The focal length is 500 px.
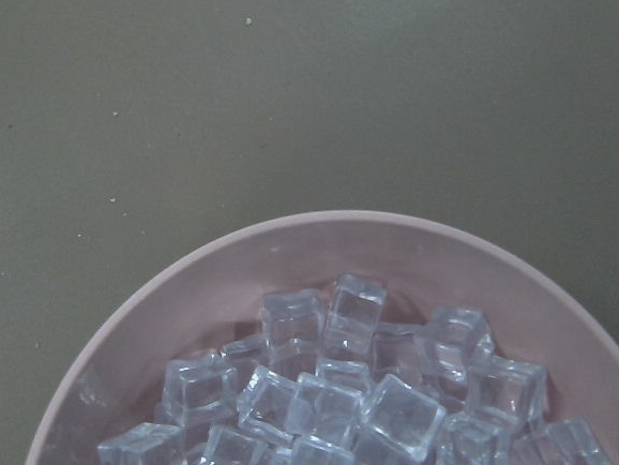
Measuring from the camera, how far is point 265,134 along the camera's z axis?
27.4 centimetres

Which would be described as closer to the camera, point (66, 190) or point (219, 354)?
point (219, 354)

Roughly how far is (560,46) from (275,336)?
0.229 meters

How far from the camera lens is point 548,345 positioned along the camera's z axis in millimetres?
178

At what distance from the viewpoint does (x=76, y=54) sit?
0.936 ft

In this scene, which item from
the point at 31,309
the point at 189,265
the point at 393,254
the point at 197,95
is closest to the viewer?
the point at 189,265

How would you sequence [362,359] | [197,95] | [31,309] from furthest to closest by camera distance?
[197,95], [31,309], [362,359]

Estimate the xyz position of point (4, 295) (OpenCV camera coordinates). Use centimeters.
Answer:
(-15.8, 3.2, 25.7)

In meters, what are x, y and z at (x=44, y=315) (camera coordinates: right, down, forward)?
(-0.136, 0.043, 0.255)

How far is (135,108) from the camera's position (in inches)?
10.94

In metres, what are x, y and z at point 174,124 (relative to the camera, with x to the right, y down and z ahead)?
(-0.075, -0.060, 0.276)

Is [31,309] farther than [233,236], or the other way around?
[31,309]

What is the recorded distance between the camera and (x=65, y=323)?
25.4cm

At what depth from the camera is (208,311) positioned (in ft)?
0.652

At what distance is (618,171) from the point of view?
268 millimetres

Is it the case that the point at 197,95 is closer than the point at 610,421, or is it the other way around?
the point at 610,421

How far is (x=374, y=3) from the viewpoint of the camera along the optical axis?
290mm

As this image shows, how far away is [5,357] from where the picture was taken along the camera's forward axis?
0.823 feet

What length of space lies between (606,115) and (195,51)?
9.17 inches

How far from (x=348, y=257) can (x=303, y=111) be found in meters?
0.113

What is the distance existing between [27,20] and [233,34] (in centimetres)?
12.2

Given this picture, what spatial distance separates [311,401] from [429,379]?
50 millimetres

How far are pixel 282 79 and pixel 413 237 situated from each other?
15.1cm
